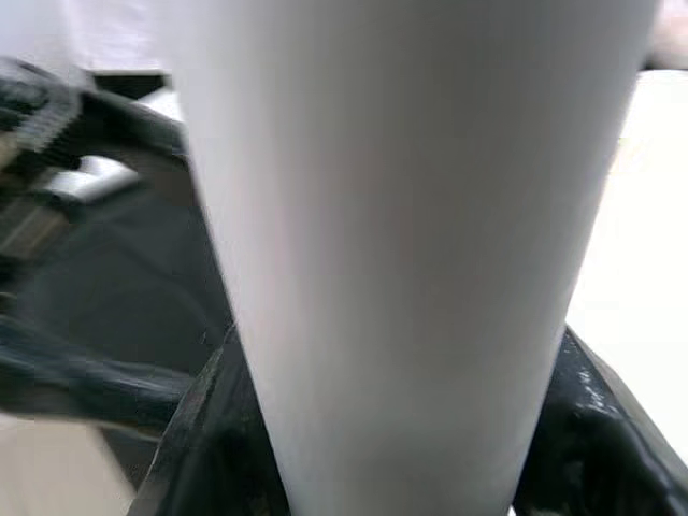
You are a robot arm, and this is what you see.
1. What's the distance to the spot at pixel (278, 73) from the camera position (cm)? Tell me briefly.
Somewhere near 4.1 cm.
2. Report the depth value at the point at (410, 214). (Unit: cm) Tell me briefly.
Roughly 4.6 cm from the viewpoint.
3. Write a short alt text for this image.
Close-up of a smooth grey tapered object between glossy black gripper parts.
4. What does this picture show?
A smooth, plain, pale grey object that narrows toward the bottom fills the middle of the view, with shiny black parts on both sides of its lower end and a blurry background of dark and white areas.
